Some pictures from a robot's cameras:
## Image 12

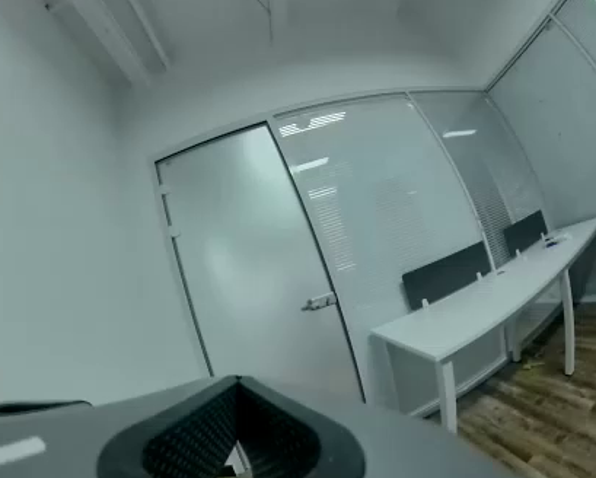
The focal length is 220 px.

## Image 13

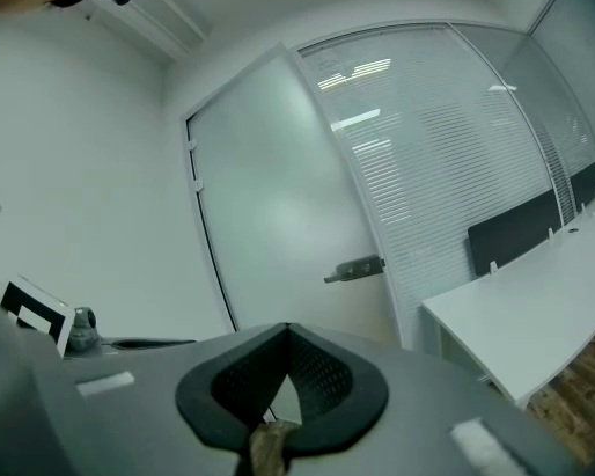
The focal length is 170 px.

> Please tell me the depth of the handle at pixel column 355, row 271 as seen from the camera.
0.75 m.
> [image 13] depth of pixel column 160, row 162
1.01 m.
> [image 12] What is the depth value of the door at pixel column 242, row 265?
1.24 m.
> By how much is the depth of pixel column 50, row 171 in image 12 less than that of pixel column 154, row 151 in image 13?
0.35 m.
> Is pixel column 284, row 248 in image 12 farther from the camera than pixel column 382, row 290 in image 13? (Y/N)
Y.
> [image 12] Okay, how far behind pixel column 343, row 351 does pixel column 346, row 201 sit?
0.22 m.
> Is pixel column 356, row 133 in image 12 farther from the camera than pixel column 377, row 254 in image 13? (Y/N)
Y.
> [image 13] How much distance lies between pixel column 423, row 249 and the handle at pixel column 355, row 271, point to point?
0.32 m.
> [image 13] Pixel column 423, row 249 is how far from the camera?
0.68 m.
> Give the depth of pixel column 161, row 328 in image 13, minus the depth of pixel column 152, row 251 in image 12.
-0.44 m.
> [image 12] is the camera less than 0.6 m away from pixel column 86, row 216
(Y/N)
N.
